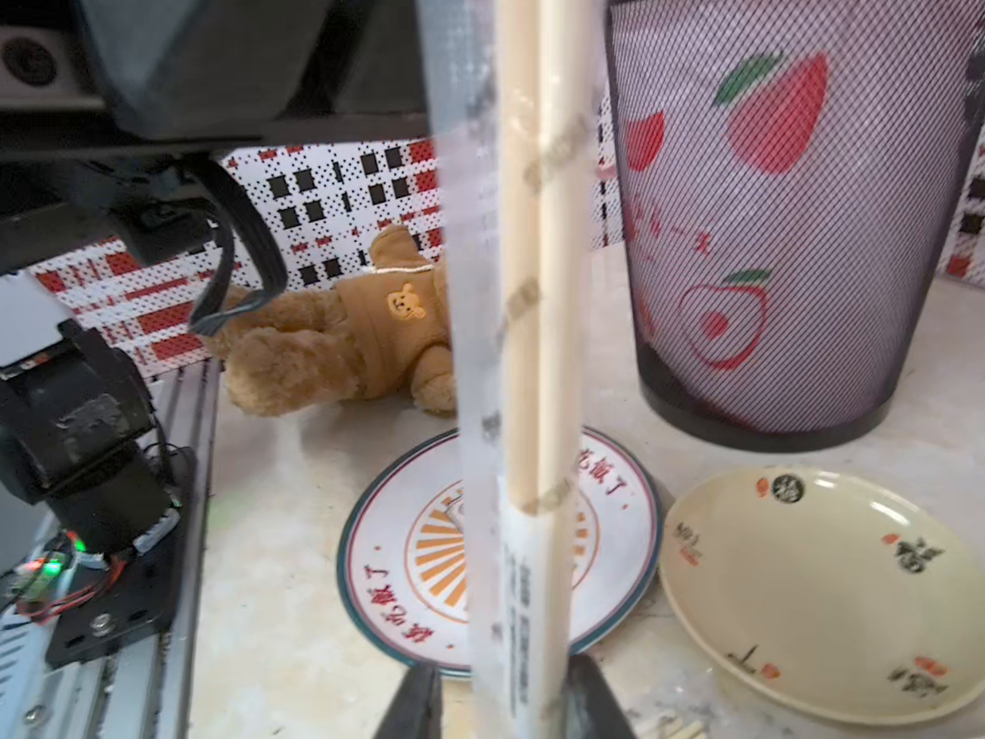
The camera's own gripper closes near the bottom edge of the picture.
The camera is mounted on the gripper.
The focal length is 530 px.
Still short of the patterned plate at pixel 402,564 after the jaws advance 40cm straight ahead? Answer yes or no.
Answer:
No.
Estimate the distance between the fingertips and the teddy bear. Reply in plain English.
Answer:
About 42cm.
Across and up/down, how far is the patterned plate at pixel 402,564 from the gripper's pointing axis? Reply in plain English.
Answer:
Go 6cm to the left and 15cm down.
